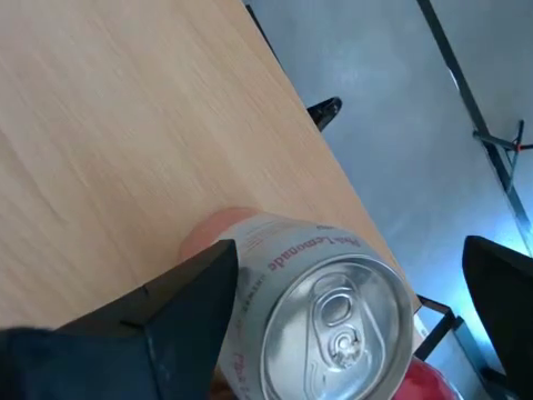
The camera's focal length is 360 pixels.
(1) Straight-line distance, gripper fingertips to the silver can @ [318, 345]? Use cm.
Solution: approx. 2.6 cm
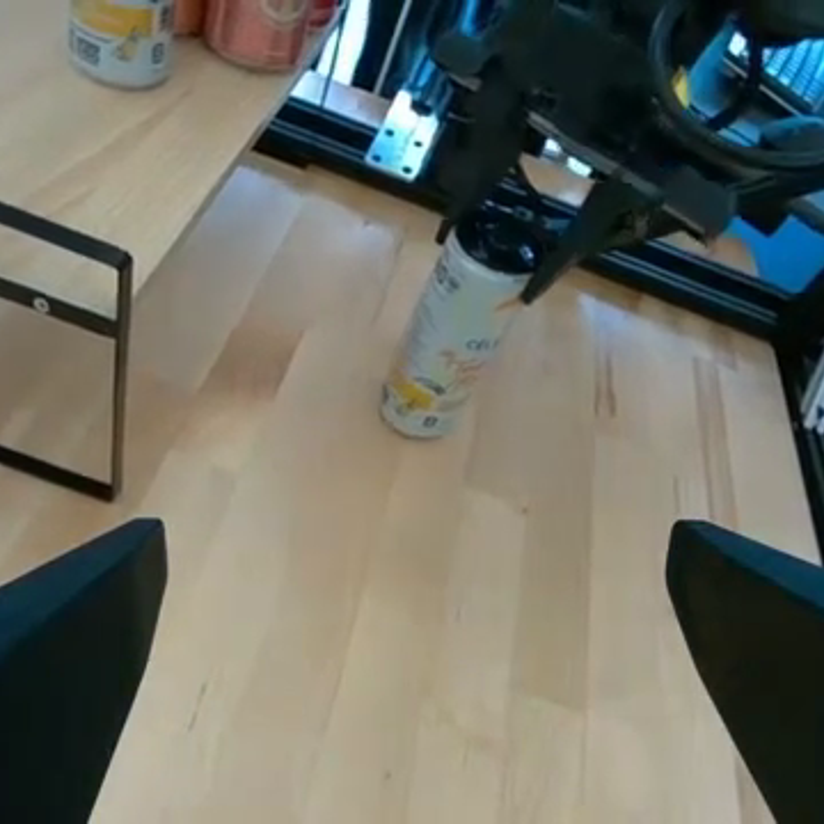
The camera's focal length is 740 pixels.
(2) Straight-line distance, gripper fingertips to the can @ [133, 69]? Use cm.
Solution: approx. 40.2 cm
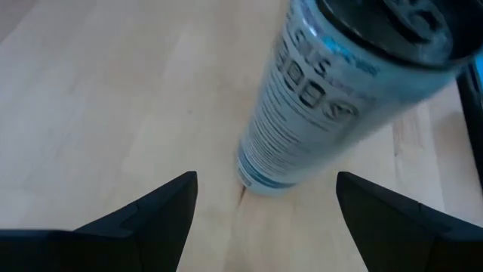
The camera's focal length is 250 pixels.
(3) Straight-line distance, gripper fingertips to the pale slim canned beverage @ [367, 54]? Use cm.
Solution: approx. 6.5 cm
